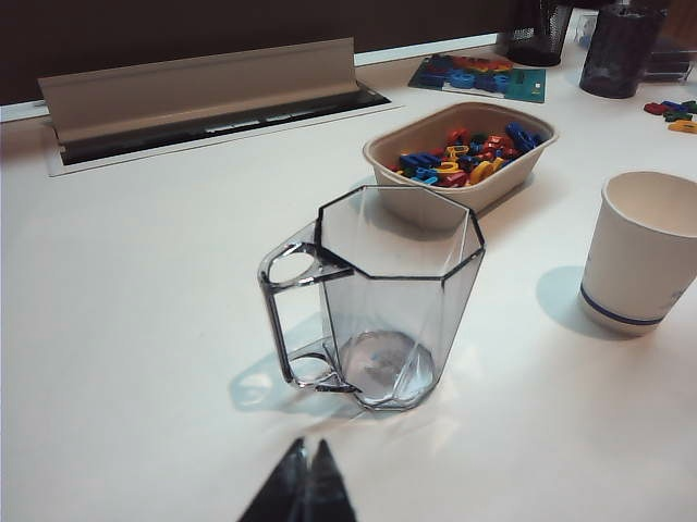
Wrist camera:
Is the paper cup @ <643, 256> right of the gripper or left of it?
(1) right
(2) left

1

Distance from the jaw tips to the paper cup @ <643, 256> along the approach axis?
(1) 33.5 cm
(2) 18.2 cm

2

